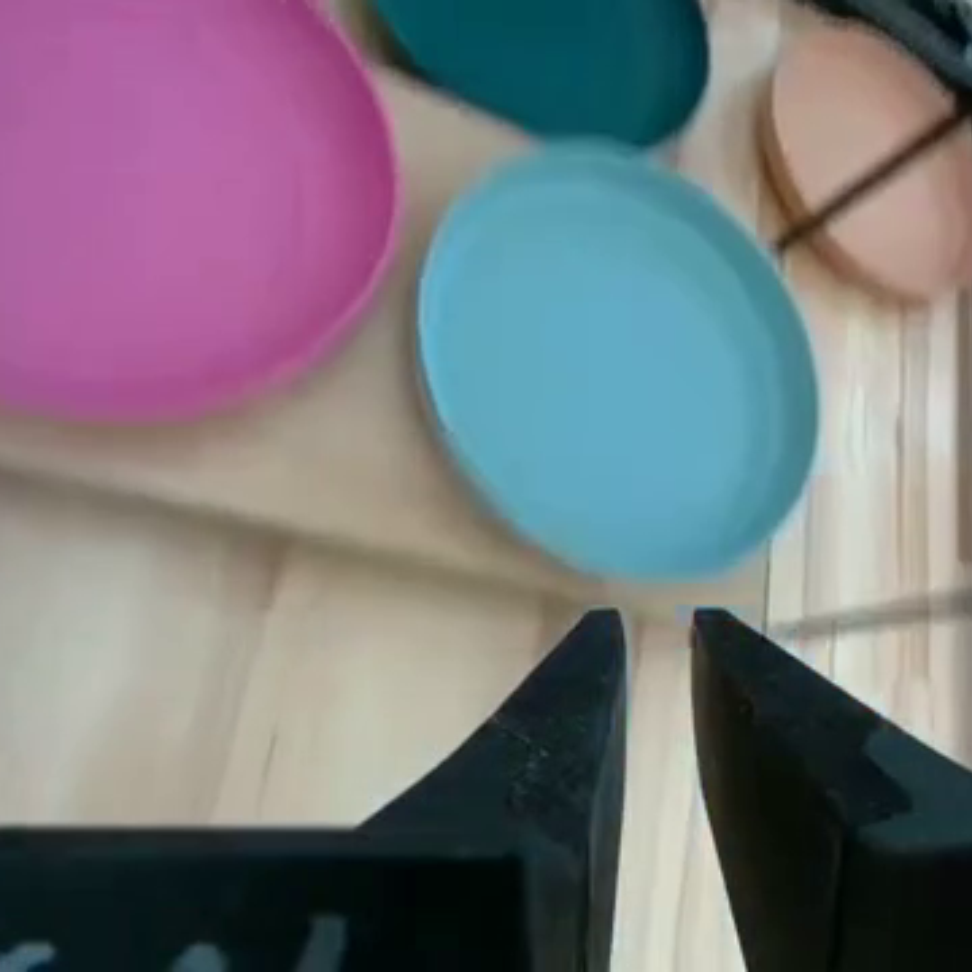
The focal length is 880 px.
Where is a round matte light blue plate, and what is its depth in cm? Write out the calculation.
Pixel: (616, 346)
Edge pixels: (454, 204), (776, 527)
Apparent size = √((776 - 454)² + (527 - 204)²) = 456 px
Physical size ≈ 18.1 cm
Distance = focal length × physical size / apparent size = 880 × 18.1 / 456 = 34.9 cm
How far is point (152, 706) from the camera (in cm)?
30.1
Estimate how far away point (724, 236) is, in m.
0.40
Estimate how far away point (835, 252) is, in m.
0.52
